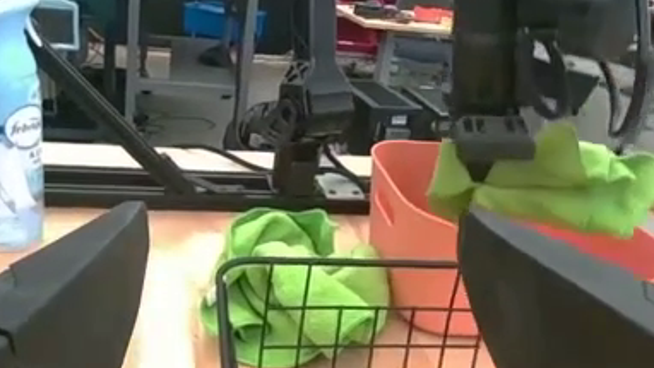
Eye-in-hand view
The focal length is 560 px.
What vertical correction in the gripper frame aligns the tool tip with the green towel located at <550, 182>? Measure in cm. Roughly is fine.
down 13
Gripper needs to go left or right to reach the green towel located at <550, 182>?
right
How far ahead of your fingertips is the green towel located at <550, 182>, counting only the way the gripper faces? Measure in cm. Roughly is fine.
28
